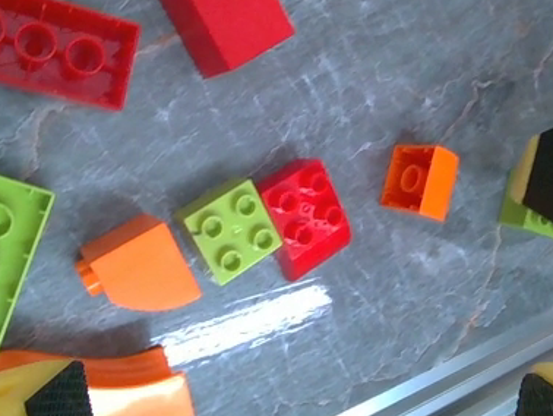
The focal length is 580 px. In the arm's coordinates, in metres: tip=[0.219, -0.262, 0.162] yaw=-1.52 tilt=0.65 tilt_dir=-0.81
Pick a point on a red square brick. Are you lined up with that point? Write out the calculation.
Red square brick: pixel (305, 216)
Spot straight below the gripper: (133, 263)
Gap right in the image ≈ 0.076 m
Gap up in the image ≈ 0.010 m
Image right, in the arm's axes = (cos(yaw), sin(yaw)) = (cos(-1.52), sin(-1.52)) = (0.051, -0.999)
Image up, in the arm's axes = (-sin(yaw), cos(yaw)) = (0.999, 0.051)
Move = gap right × image right + gap up × image up = 0.076 × (0.051, -0.999) + 0.010 × (0.999, 0.051) = (0.014, -0.075) m
Goal = tip + move = (0.219, -0.262) + (0.014, -0.075) = (0.233, -0.337) m
Distance to move = √(0.014² + (-0.075)²) = 0.076 m
Lined up (within 0.02 m)? 0.076 ≥ 0.02, so no
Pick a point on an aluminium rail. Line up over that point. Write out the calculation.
Aluminium rail: pixel (449, 409)
Spot straight below the gripper: (133, 263)
Gap right in the image ≈ 0.174 m
Gap up in the image ≈ -0.105 m
Image right, in the arm's axes = (cos(yaw), sin(yaw)) = (cos(-1.52), sin(-1.52)) = (0.051, -0.999)
Image up, in the arm's axes = (-sin(yaw), cos(yaw)) = (0.999, 0.051)
Move = gap right × image right + gap up × image up = 0.174 × (0.051, -0.999) + (-0.105) × (0.999, 0.051) = (-0.096, -0.179) m
Goal = tip + move = (0.219, -0.262) + (-0.096, -0.179) = (0.123, -0.441) m
Distance to move = √((-0.096)² + (-0.179)²) = 0.203 m
Lined up to begin with (within 0.02 m)? 0.203 ≥ 0.02, so no
